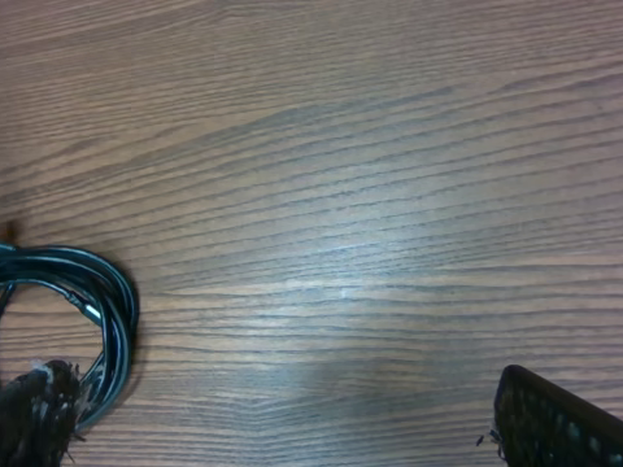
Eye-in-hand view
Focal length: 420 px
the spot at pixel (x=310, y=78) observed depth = 30 centimeters
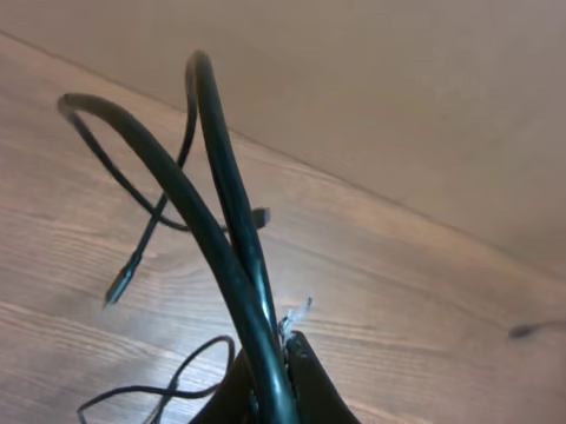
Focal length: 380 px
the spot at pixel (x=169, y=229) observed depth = 58 centimeters
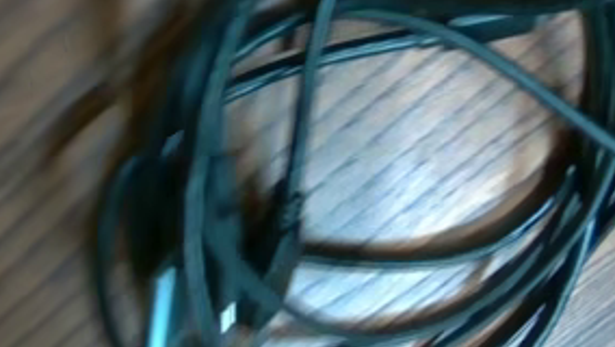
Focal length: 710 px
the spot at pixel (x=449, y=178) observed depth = 19 centimeters
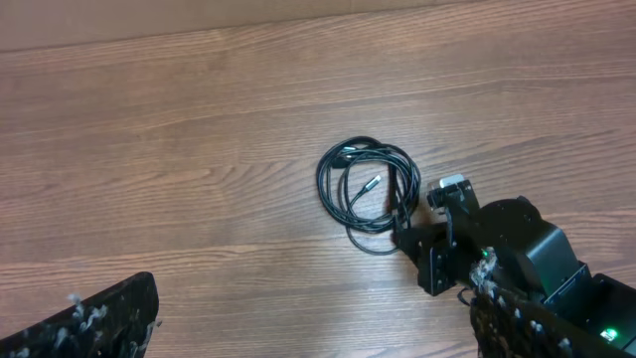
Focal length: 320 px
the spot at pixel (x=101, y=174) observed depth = 52 centimeters
